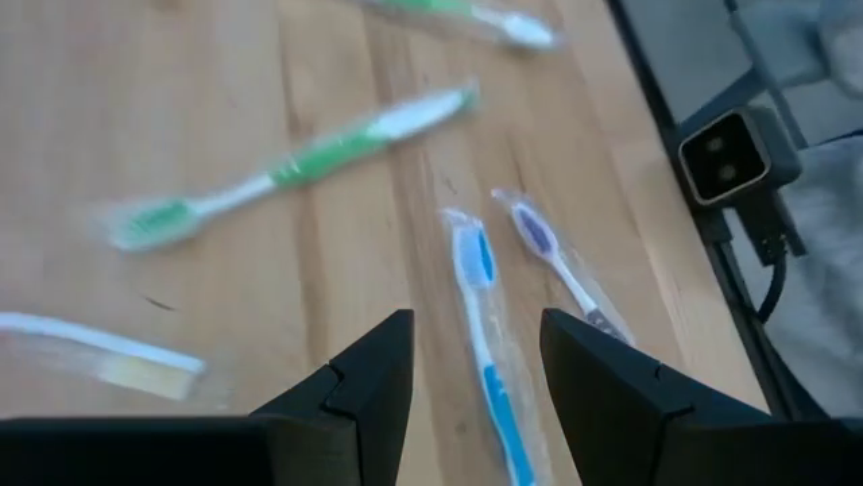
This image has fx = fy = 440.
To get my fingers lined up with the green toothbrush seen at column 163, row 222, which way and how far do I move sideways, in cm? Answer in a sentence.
To line the gripper up with the green toothbrush seen at column 163, row 222, it needs to move 12 cm to the left.

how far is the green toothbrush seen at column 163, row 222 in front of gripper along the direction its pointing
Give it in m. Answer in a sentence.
Only counting the approach direction, the green toothbrush seen at column 163, row 222 is forward of the fingertip plane by 0.08 m.

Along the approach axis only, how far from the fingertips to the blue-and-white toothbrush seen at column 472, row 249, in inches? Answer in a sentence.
The forward offset of the blue-and-white toothbrush seen at column 472, row 249 from the gripper's fingertips along the gripper's pointing direction is 4 in.

